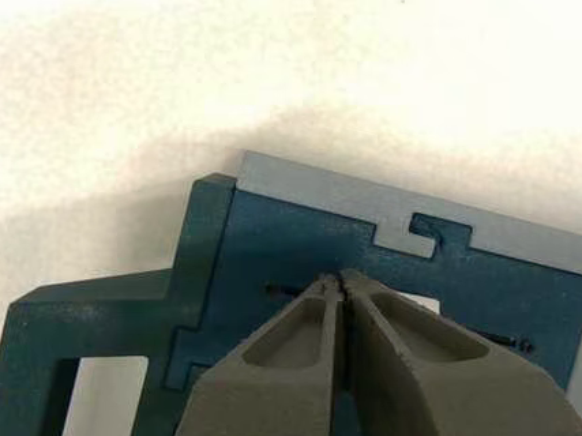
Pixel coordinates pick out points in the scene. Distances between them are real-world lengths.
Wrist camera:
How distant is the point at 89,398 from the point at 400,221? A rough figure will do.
15 cm

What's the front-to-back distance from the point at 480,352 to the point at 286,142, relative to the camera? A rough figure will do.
14 cm

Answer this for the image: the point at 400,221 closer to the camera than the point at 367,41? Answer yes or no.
Yes

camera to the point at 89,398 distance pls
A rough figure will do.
24 cm

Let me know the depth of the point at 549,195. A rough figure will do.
24 cm

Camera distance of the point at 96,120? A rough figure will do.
22 cm

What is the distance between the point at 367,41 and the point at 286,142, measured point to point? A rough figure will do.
5 cm

